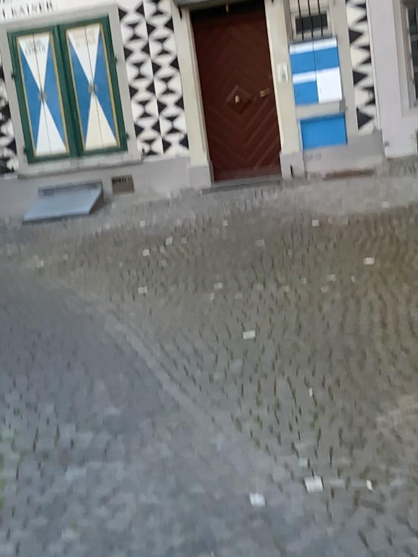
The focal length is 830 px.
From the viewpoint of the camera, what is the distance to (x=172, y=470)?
2971mm

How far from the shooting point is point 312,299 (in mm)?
4926

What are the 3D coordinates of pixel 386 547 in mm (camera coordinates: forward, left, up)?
(2331, -486, -740)

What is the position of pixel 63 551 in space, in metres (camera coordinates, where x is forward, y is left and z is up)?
(2.43, 0.43, -0.80)

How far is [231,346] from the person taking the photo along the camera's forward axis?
460 centimetres

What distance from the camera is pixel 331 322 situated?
4624 millimetres

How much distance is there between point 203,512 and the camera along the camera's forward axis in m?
2.64

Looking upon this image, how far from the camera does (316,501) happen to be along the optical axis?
2.62 m

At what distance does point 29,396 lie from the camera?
12.5ft

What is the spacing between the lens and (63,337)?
4.58 metres

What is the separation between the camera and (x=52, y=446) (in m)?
3.24
